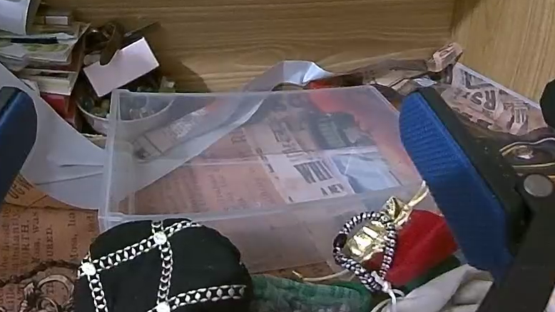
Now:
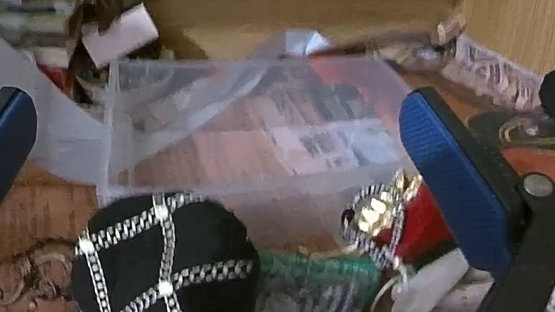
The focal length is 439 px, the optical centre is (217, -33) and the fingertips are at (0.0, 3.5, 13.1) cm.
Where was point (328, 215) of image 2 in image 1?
[322, 241]
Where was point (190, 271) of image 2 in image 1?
[186, 293]
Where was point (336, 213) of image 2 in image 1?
[329, 238]
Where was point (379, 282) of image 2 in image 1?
[370, 304]
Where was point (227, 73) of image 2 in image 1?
[225, 102]
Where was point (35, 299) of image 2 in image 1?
out of view
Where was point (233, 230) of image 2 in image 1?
[228, 254]
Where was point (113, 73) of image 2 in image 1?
[115, 102]
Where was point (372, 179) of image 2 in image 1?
[365, 206]
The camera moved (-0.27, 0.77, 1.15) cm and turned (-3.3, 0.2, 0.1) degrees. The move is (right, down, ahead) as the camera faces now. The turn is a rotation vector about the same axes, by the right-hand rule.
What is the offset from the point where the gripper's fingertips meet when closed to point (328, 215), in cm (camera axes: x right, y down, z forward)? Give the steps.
Same point in image 1: (322, 241)
Lens distortion: too large to triangulate
Depth ≈ 26.5 cm
Right of the camera ≈ 7.8 cm
Down from the camera ≈ 17.4 cm
From the fingertips = (right, down, depth) − fingertips = (7.8, 17.4, 26.5) − (0.0, 3.5, 13.1) = (7.8, 13.9, 13.4) cm
Is that point where the fingertips would close? no
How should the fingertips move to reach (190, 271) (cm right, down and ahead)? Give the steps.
Same point in image 1: (186, 293)
Lens distortion: too large to triangulate
Depth ≈ 15.7 cm
Right of the camera ≈ -1.2 cm
Down from the camera ≈ 13.2 cm
From the fingertips = (right, down, depth) − fingertips = (-1.2, 13.2, 15.7) − (0.0, 3.5, 13.1) = (-1.2, 9.7, 2.6) cm
Is that point where the fingertips would close? no
